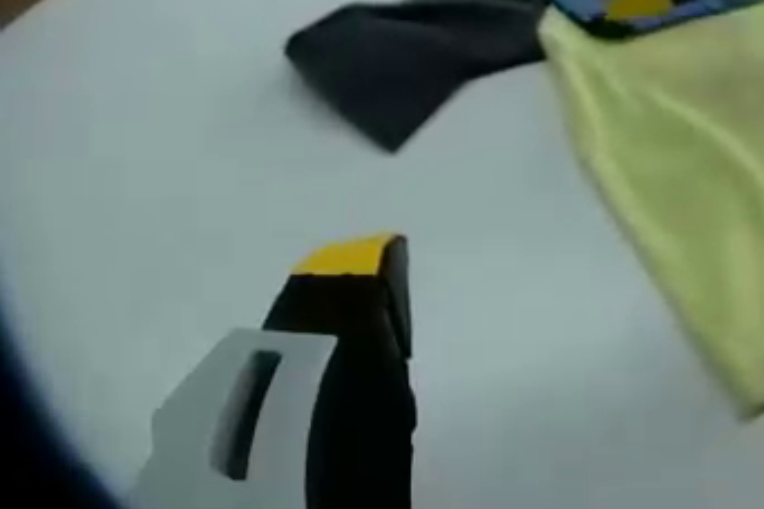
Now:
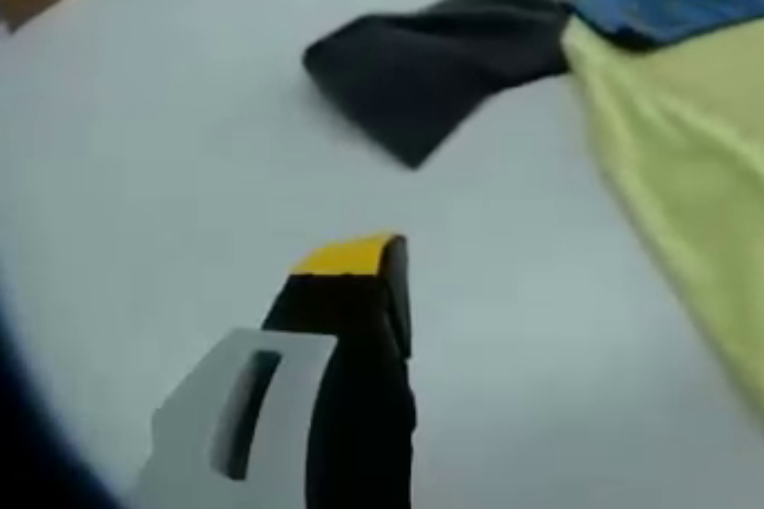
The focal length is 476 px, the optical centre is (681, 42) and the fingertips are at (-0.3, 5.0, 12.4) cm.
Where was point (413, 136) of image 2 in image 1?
[393, 121]
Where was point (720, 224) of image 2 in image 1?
[692, 206]
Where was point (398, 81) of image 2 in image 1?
[378, 68]
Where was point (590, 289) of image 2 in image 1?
[565, 270]
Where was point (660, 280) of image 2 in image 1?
[631, 257]
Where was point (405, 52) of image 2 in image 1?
[386, 40]
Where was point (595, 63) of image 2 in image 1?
[571, 51]
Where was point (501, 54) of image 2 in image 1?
[479, 42]
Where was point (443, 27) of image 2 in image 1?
[425, 16]
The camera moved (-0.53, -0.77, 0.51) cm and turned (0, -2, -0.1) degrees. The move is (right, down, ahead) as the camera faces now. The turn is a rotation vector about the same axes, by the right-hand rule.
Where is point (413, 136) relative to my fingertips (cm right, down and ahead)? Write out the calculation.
Match in image 1: (393, 121)
Lens distortion: significant, but it mostly cancels in the depth
Without the rotation = (393, 121) rotated by (0, 2, 0.1) degrees = (415, 119)
Shift in y = 119 - 136 = -17 px
Pixels from centre = 119 - 42 = 77 px
Depth = (focal length * move down - pixels from centre * move ahead) / shift = (476 * (-0.77) - 77 * 0.51) / (-17) = (-366.52 - 39.27) / (-17) = -405.79 / (-17) = 23.9 cm
Right of the camera ~ -15.5 cm
Down from the camera ~ 5.4 cm
Offset = (right, down, depth) - fingertips = (-15.5, 5.4, 23.9) - (-0.3, 5.0, 12.4) = (-15.2, 0.4, 11.5) cm
Would closing now pinch that exact spot? no
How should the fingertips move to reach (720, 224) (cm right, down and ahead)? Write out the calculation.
Match in image 1: (692, 206)
Lens distortion: too large to triangulate
Depth ~ 21.1 cm
Right of the camera ~ 1.8 cm
Down from the camera ~ 8.5 cm
Offset = (right, down, depth) - fingertips = (1.8, 8.5, 21.1) - (-0.3, 5.0, 12.4) = (2.1, 3.5, 8.7) cm
Would closing now pinch that exact spot? no
